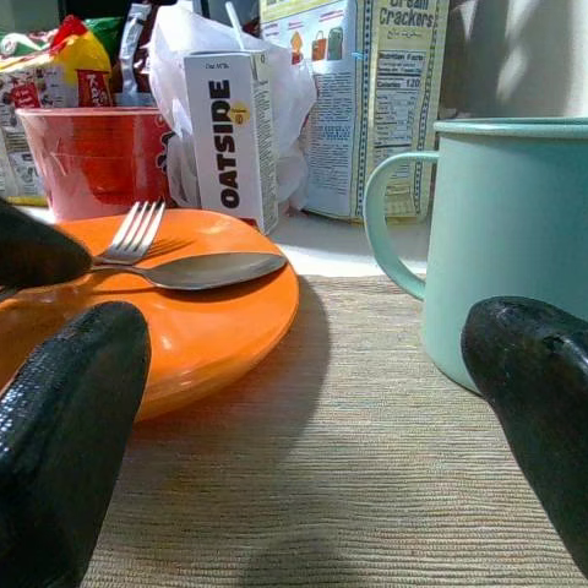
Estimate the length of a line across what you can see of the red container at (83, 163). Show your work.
Actual size ≈ 9.3 cm
Edges: (36, 165), (165, 161)
Size in pixels = √((165 − 36)² + (165 − 161)²) = 129 px
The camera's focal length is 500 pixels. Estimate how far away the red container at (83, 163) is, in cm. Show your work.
Distance = focal length × actual size ÷ size in pixels = 500 × 9.3 ÷ 129 = 36.0 cm
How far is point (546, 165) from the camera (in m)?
0.12
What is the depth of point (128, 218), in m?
0.30
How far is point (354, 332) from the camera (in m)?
0.19
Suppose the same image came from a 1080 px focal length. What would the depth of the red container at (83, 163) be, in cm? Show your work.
Distance = focal length × actual size ÷ size in pixels = 1080 × 9.3 ÷ 129 = 77.9 cm
